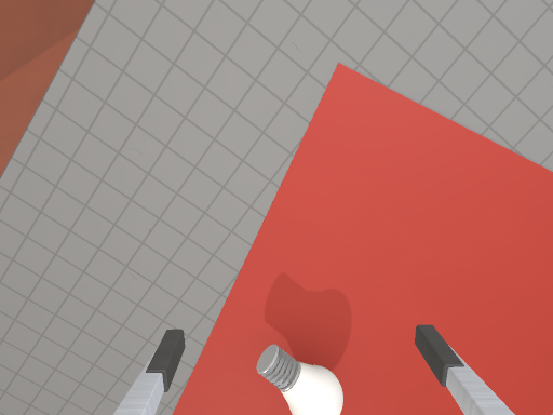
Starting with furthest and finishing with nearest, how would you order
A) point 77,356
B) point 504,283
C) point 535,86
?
point 77,356 > point 504,283 > point 535,86

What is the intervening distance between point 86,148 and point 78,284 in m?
0.114

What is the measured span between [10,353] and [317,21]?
0.373 metres

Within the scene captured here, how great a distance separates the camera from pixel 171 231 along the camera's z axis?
258 millimetres

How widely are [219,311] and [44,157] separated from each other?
7.09 inches

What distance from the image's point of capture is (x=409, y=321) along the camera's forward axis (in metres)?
0.279

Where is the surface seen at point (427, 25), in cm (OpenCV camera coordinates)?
(10.1, -12.1, 21.8)

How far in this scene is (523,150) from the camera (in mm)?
240

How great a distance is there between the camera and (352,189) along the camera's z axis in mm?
248

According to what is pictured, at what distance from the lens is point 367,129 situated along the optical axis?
0.773ft

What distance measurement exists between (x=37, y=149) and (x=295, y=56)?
0.199 m

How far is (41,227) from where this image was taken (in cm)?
25.7

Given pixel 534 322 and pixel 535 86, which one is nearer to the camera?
pixel 535 86

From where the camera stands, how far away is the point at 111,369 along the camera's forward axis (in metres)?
0.294

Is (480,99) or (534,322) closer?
(480,99)

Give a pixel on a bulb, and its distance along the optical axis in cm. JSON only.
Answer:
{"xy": [301, 383], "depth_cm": 25.5}

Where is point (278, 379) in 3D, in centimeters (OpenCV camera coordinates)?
(0.1, 13.3, 25.3)

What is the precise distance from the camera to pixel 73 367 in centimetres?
29.4
